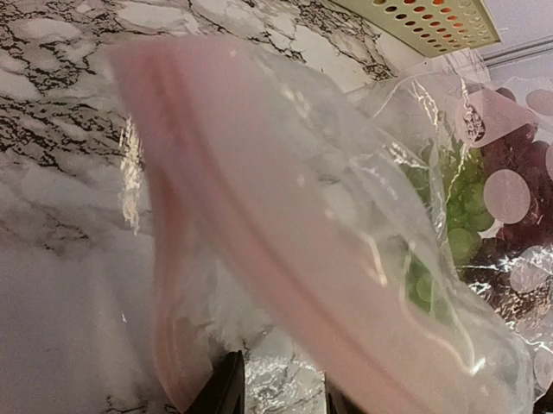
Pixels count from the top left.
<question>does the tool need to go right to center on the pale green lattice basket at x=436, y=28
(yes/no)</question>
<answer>Yes.</answer>
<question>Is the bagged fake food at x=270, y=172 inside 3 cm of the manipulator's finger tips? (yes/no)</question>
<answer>No.</answer>
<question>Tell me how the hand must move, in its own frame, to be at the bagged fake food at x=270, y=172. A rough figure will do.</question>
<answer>Move 1 cm left, 5 cm up and 5 cm forward.</answer>
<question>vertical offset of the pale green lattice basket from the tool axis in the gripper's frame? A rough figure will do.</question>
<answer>15 cm up in the tool frame.</answer>
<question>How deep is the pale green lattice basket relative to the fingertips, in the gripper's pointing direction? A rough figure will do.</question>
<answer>16 cm along the approach axis.</answer>
